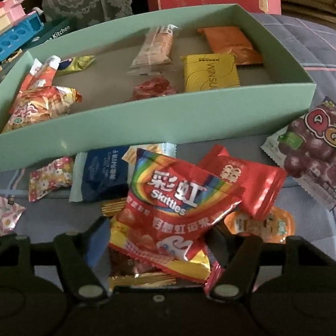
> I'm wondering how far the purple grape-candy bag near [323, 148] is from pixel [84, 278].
190 mm
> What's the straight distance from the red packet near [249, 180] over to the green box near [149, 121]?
93 mm
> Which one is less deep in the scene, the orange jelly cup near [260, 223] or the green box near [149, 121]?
the orange jelly cup
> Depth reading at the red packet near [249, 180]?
164 mm
